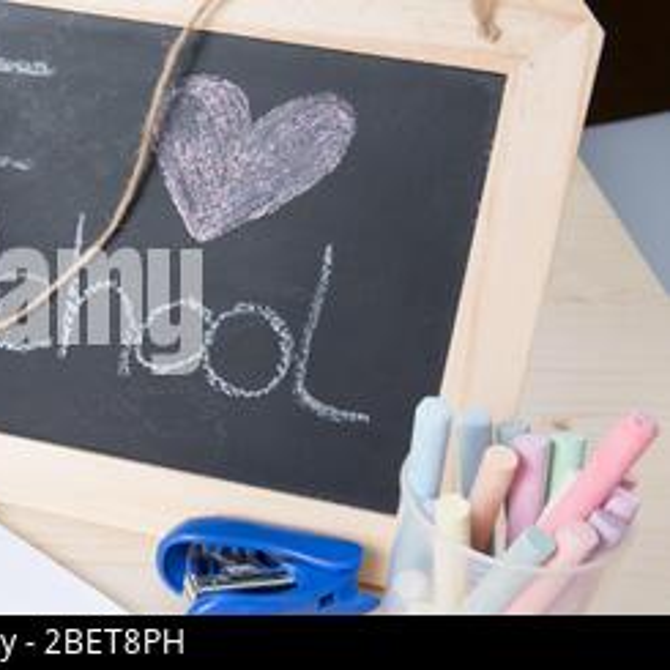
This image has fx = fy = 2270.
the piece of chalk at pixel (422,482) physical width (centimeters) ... 1.0
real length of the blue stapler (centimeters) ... 6.5
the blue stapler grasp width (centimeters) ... 2.5
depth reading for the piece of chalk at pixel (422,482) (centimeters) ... 60.0
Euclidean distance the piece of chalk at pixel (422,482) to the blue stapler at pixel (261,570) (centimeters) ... 7.1
